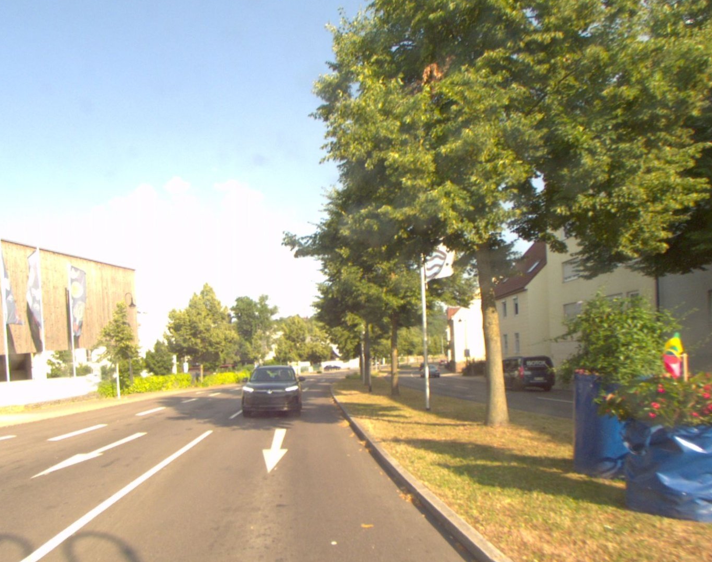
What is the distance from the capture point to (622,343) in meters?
5.85

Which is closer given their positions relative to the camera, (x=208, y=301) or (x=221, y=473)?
(x=221, y=473)

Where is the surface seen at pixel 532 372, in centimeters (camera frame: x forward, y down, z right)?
(2423, 452, 814)

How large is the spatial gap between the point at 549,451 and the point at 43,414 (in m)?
18.2

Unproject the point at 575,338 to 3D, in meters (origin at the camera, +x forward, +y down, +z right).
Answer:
(6.44, 0.76, 2.62)

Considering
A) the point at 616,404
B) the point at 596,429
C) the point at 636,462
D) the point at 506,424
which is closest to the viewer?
the point at 636,462

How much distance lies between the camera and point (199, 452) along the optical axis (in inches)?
339

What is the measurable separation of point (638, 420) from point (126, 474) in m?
6.78

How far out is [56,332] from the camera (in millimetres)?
24869

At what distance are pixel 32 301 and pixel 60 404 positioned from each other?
5508mm

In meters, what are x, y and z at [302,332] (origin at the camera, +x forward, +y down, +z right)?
(73.83, 7.95, -8.79)

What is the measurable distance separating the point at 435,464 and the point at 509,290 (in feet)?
115

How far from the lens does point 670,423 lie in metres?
4.33

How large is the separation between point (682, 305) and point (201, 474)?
23377mm

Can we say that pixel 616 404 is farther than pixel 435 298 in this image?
No

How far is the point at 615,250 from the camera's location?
9.12 metres

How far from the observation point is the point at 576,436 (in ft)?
19.0

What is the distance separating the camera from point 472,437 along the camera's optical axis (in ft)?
30.5

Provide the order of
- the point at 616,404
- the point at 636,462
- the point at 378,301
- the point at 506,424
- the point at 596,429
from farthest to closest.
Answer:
1. the point at 378,301
2. the point at 506,424
3. the point at 616,404
4. the point at 596,429
5. the point at 636,462

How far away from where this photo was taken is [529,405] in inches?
710

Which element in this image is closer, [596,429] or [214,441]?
[596,429]

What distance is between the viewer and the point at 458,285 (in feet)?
63.7

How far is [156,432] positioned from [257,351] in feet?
135
